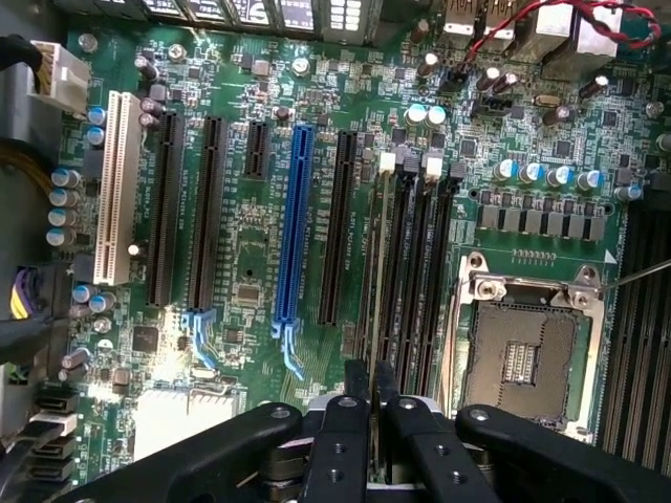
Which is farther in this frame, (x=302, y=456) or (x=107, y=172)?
(x=107, y=172)

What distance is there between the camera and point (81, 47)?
187 mm

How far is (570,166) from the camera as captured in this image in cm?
19.6

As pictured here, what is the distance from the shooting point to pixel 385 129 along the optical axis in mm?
194

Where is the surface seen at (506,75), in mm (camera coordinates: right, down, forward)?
(77, -81, 183)

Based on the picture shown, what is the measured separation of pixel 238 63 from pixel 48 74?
77 mm

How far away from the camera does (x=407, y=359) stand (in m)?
0.197

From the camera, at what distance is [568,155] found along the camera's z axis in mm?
196

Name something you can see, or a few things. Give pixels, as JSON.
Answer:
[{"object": "ram", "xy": [374, 272]}]

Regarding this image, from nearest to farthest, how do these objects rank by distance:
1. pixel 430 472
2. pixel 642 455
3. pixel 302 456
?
pixel 430 472 < pixel 302 456 < pixel 642 455

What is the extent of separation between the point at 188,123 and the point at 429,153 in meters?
0.113

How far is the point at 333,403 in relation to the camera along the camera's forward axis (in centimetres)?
11.1

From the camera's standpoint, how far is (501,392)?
19.9 centimetres

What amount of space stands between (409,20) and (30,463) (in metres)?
0.269

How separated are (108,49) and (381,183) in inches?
5.55

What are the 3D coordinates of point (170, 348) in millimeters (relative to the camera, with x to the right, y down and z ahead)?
(-79, 44, 197)

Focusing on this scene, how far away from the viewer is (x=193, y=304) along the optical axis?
18.5cm

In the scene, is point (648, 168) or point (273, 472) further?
point (648, 168)
